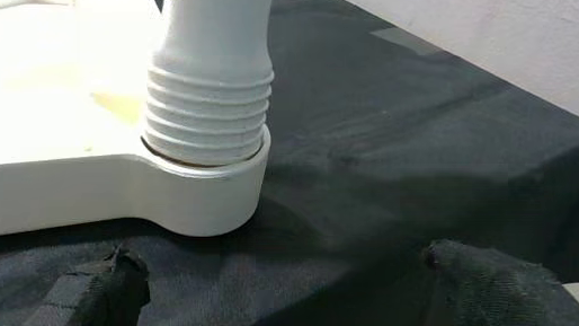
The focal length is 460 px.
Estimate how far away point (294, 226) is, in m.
0.197
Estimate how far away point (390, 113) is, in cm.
27.9
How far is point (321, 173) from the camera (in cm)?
22.7
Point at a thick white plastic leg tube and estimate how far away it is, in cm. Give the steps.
Location: (212, 71)
Opposite edges: (157, 49), (269, 59)
Span in the image = √((269 - 157)² + (59 - 49)²) = 112 px
Actual span ≈ 3.8 cm
Distance from the camera = focal length × actual span / span in the image = 460 × 3.8 / 112 = 15.6 cm
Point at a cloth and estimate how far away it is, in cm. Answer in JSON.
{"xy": [276, 322], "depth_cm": 16.7}
